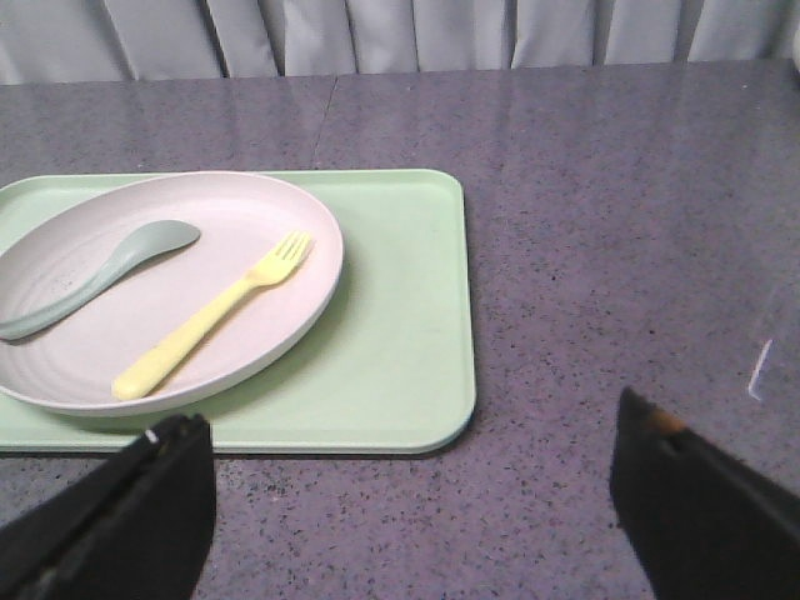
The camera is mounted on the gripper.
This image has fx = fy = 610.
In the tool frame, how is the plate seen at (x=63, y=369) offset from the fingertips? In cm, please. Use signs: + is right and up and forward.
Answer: [-19.6, -10.0, 21.8]
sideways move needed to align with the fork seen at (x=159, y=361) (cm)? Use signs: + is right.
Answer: -13.8
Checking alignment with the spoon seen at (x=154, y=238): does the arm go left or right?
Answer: left
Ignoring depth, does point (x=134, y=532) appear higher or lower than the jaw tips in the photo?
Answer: lower
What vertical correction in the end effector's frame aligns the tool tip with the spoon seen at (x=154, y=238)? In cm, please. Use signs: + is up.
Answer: -4.7
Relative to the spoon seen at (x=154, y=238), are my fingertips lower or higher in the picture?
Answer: lower
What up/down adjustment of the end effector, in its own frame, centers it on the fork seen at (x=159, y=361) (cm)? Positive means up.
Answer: -9.2
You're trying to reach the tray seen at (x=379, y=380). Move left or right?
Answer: left
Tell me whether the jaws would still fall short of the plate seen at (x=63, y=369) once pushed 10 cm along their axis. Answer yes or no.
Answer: yes
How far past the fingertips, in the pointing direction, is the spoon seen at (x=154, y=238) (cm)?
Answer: 30.9
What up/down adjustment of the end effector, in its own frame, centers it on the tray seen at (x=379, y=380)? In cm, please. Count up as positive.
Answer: -9.9
